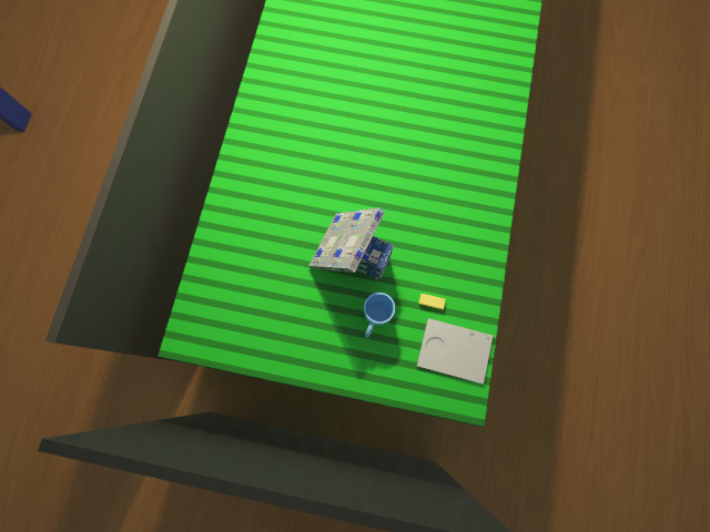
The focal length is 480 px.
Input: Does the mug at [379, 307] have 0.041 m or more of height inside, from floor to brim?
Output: yes
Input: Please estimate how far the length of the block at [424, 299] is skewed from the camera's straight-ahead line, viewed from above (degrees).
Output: 76
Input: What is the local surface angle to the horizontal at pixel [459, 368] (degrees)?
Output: 0
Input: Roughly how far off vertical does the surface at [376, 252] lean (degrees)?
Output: 90
